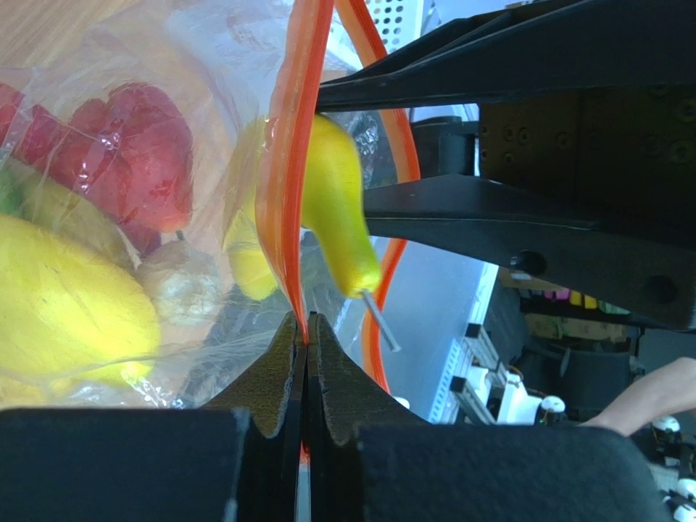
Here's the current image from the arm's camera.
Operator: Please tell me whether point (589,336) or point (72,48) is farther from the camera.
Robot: point (589,336)
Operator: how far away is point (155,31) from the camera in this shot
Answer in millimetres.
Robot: 313
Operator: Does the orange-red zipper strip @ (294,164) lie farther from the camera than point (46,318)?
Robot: no
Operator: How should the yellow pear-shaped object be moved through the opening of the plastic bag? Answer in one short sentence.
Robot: Move it slowly through the middle of the opening so its stem doesn't snag the plastic.
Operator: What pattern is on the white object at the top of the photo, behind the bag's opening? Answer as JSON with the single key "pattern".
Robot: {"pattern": "rows of small holes"}
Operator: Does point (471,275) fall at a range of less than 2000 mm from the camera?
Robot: yes
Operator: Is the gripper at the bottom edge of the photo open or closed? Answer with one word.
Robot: Closed
